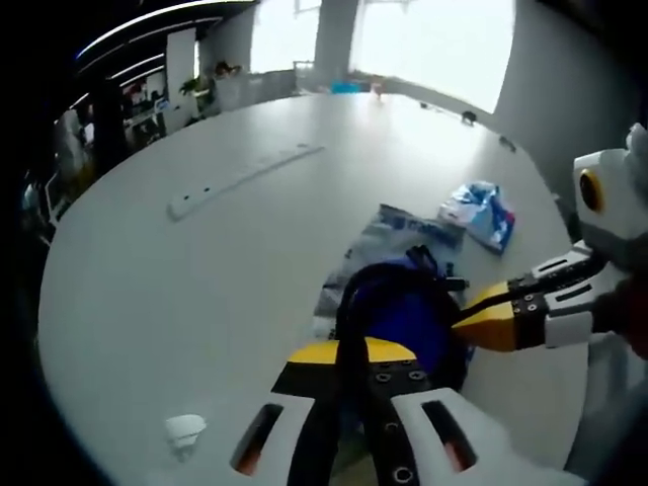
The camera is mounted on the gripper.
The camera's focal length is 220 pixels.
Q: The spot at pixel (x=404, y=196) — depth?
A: 281 millimetres
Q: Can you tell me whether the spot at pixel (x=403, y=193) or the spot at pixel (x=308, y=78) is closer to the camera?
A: the spot at pixel (x=403, y=193)
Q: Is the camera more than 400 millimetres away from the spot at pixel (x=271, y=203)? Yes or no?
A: no
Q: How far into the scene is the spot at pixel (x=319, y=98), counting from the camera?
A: 815 millimetres
